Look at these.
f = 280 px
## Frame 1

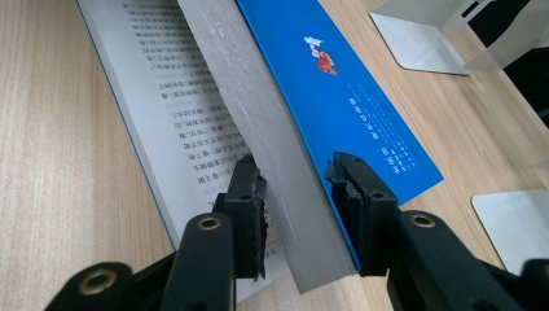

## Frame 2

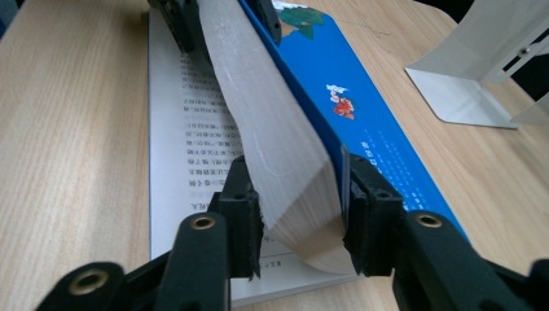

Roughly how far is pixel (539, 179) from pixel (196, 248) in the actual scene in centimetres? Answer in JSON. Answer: {"result_cm": 35.9}
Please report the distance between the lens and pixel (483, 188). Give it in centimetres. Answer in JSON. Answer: {"result_cm": 24.2}
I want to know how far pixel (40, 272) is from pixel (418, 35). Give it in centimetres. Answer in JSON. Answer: {"result_cm": 48.8}
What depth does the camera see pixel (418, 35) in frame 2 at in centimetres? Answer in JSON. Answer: {"result_cm": 41.6}
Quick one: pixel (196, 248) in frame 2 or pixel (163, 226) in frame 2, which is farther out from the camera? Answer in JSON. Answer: {"result": "pixel (163, 226) in frame 2"}
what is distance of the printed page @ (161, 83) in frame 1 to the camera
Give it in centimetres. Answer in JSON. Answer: {"result_cm": 17.1}
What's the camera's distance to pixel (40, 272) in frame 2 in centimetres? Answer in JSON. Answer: {"result_cm": 11.3}
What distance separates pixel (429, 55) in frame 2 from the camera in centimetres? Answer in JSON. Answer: {"result_cm": 32.1}
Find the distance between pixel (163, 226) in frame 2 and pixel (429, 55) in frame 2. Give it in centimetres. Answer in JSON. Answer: {"result_cm": 33.3}
